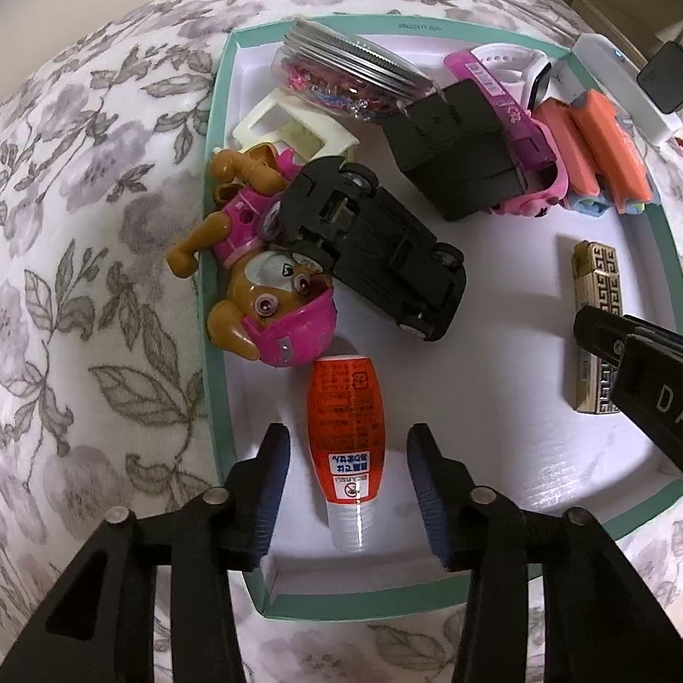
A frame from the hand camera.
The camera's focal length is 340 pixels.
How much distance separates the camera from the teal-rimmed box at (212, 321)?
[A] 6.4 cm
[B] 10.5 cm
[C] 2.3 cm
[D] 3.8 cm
B
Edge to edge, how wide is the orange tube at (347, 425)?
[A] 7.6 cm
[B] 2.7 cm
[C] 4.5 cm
B
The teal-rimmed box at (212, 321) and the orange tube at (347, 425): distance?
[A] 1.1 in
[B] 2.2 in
B
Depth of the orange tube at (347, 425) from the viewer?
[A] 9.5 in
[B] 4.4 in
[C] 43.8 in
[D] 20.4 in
B
